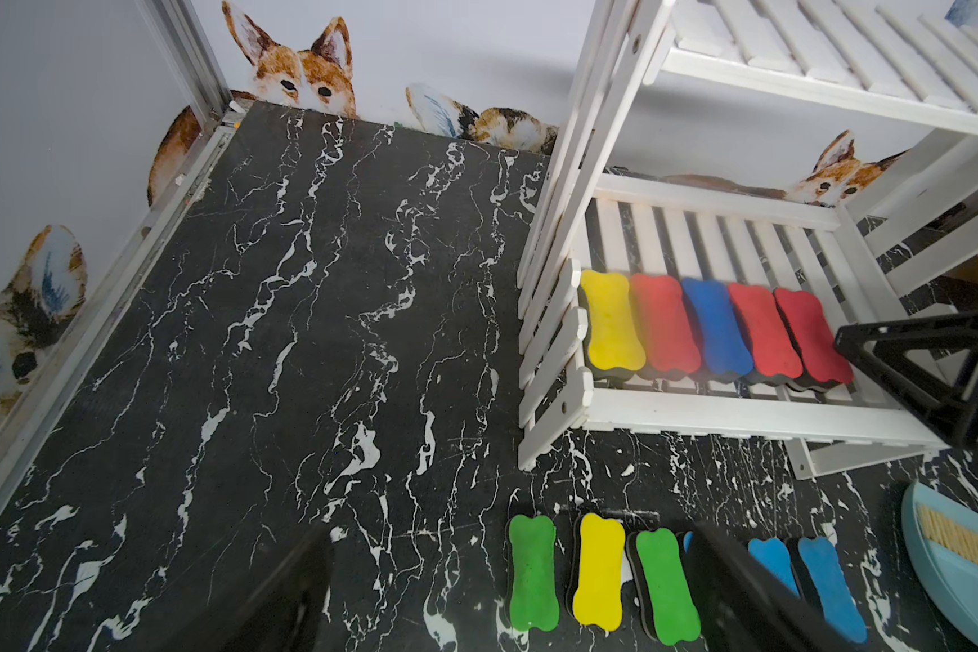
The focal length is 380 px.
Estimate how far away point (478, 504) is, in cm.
32.0
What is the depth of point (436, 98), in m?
0.53
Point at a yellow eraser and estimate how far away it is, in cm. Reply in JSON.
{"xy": [597, 599], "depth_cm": 28.8}
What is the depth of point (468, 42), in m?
0.47
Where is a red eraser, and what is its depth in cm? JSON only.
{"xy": [672, 350], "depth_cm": 24.1}
